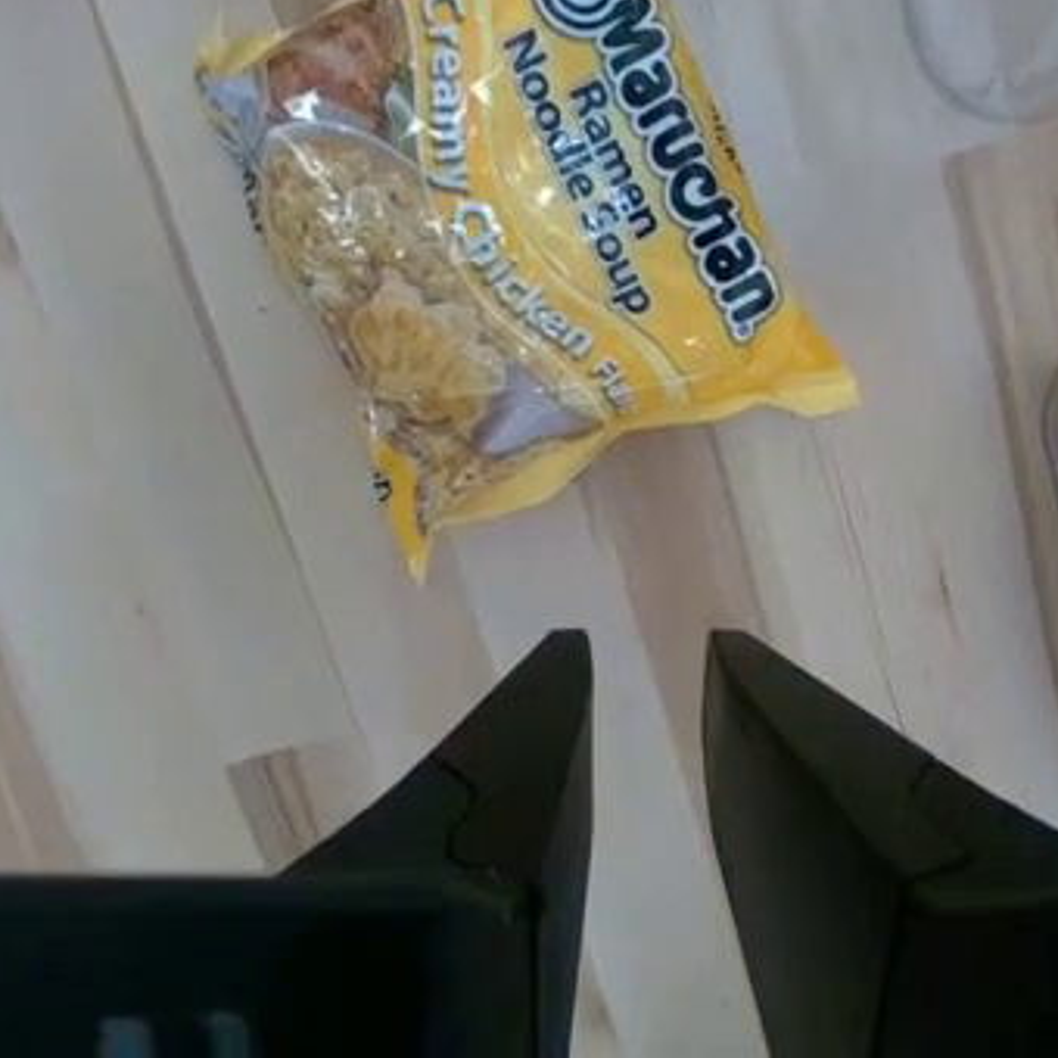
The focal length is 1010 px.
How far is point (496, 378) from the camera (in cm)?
23.3
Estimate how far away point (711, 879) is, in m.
0.309
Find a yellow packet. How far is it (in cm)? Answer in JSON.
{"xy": [511, 219], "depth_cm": 23.6}
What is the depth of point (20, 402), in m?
0.280
